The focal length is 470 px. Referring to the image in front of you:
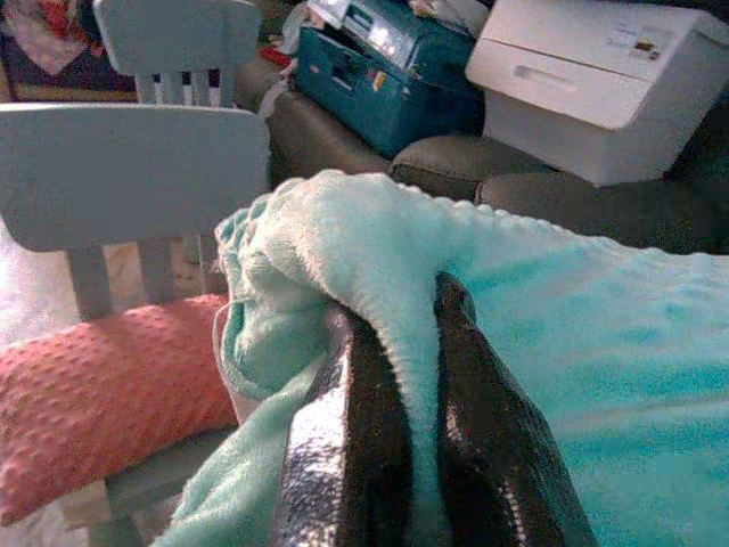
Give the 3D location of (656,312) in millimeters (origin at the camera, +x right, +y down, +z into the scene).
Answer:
(81, 11, 130)

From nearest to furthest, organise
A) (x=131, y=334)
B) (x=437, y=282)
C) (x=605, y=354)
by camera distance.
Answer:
1. (x=437, y=282)
2. (x=605, y=354)
3. (x=131, y=334)

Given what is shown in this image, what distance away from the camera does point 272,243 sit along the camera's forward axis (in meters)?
0.093

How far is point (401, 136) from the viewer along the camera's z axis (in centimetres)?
102.4

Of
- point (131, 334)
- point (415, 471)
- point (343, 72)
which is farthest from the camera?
point (343, 72)

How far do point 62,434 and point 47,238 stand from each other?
0.253 meters

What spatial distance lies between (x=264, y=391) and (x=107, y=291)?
665 mm

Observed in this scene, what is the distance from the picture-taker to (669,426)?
0.095m

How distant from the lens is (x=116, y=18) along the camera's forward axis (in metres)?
1.107

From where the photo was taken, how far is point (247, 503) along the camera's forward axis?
78mm

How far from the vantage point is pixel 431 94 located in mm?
975

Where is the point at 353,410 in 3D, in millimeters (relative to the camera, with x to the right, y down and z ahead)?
(-2, 18, 60)

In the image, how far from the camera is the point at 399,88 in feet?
3.264

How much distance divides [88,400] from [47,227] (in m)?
0.232

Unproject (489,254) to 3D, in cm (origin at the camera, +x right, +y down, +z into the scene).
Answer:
(3.3, -0.5, 12.6)

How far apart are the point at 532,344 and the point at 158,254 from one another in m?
0.692

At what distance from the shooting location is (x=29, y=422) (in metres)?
0.539

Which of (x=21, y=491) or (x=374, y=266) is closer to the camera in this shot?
(x=374, y=266)

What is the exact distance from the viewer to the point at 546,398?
3.93 inches

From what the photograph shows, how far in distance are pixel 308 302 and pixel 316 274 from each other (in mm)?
19

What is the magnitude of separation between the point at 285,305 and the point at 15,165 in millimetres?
635

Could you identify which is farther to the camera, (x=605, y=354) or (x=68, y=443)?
(x=68, y=443)

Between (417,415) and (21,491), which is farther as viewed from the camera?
(21,491)
